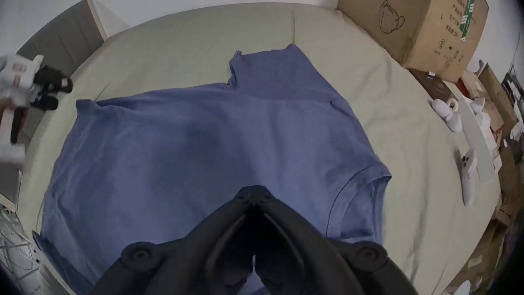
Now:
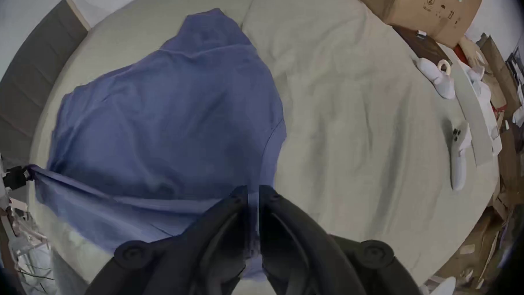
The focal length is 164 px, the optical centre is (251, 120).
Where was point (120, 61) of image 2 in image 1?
[152, 81]
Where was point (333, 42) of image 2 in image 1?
[371, 89]
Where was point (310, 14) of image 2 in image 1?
[346, 61]
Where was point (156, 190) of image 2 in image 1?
hidden
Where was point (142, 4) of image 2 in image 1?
[169, 25]
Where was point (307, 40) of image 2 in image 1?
[351, 86]
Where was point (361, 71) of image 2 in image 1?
[395, 116]
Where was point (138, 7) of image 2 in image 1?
[165, 28]
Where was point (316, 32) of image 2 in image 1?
[356, 79]
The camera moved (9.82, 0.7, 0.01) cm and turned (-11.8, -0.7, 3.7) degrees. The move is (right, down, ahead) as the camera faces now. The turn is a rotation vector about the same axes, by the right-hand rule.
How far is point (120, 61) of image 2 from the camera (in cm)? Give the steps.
In image 1: (152, 81)
Lens distortion: too large to triangulate
Estimated depth ≈ 31.5 cm
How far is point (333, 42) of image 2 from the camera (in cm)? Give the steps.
In image 1: (371, 89)
Lens distortion: too large to triangulate
Estimated depth ≈ 26.4 cm
